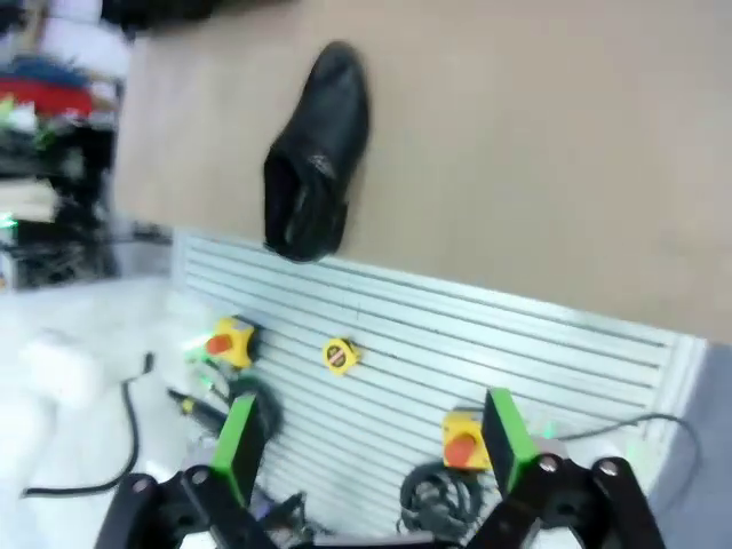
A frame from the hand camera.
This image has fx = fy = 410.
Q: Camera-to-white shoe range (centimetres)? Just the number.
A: not in frame
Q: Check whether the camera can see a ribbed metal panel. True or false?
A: true
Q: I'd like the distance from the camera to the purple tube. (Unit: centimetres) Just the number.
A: no purple tube in this image
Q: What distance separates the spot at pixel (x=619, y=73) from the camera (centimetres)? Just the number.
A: 33.4
